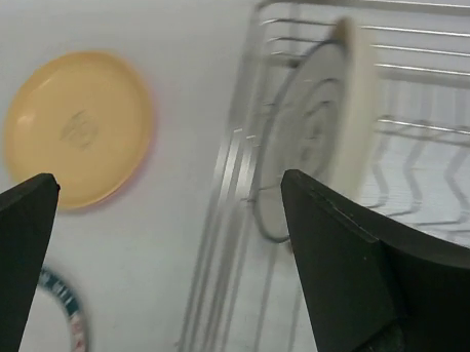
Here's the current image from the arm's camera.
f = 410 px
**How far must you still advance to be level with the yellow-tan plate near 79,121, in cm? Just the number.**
25.2

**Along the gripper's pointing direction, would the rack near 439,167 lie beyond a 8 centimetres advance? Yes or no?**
Yes.

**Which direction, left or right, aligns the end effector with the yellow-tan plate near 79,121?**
left

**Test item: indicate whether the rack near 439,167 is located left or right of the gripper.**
right

